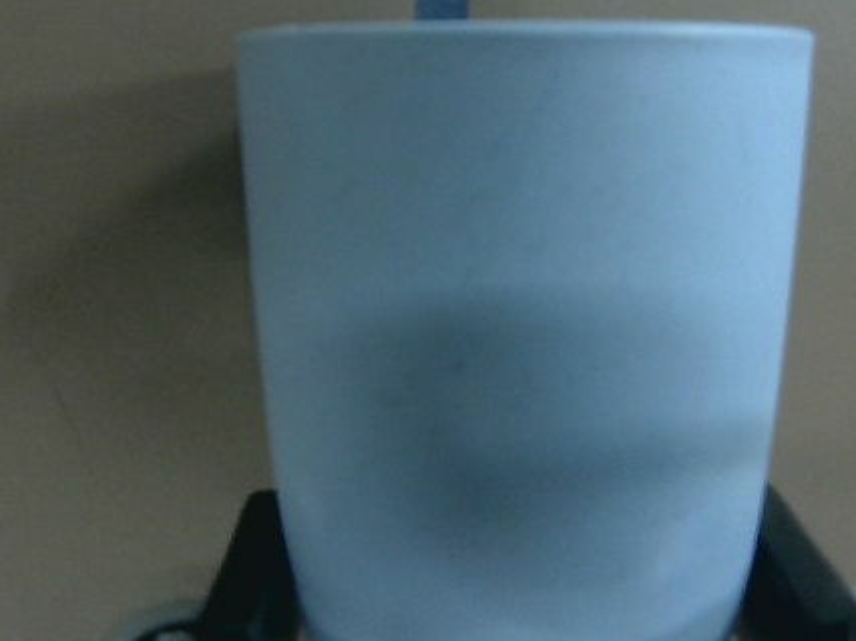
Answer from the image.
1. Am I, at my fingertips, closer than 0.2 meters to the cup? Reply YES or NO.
YES
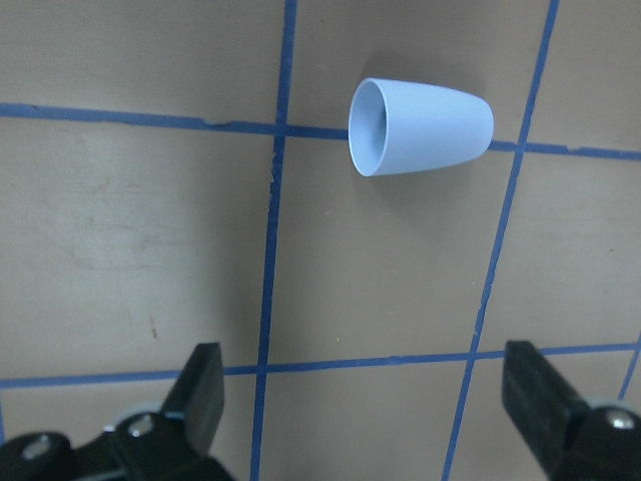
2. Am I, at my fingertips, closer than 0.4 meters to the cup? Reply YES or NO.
YES
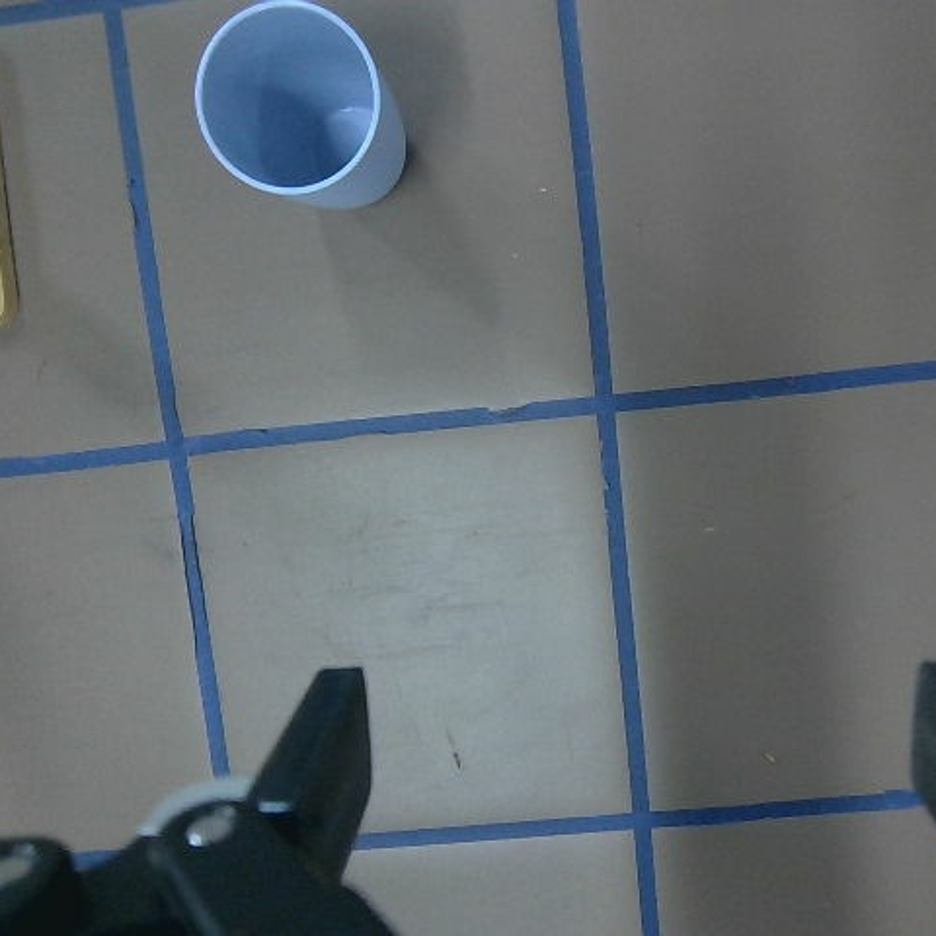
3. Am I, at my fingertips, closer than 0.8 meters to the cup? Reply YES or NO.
YES
